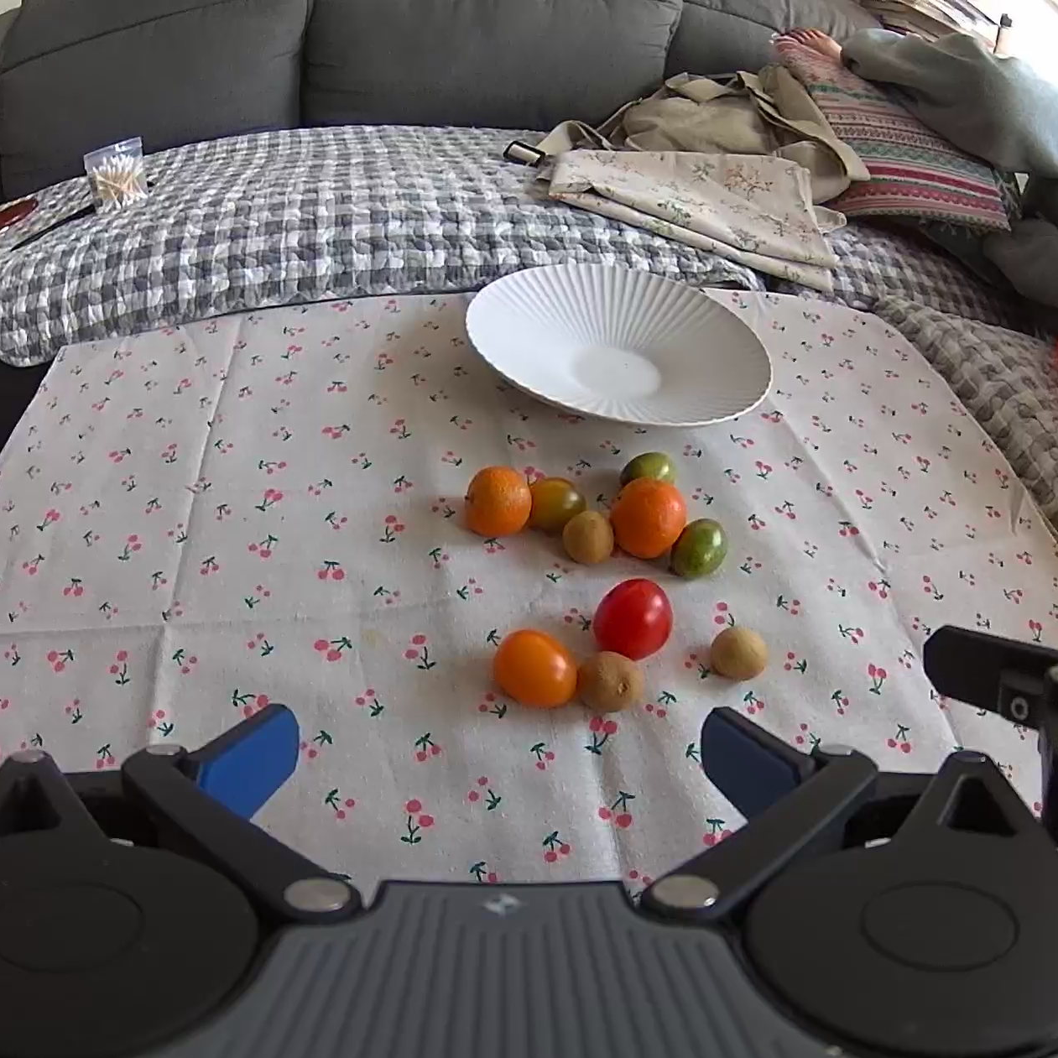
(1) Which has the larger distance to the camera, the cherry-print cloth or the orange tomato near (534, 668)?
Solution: cherry-print cloth
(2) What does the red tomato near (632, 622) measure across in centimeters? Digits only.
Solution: 3.5
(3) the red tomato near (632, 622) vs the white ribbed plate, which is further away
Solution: white ribbed plate
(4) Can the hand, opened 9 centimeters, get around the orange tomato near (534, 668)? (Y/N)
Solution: Y
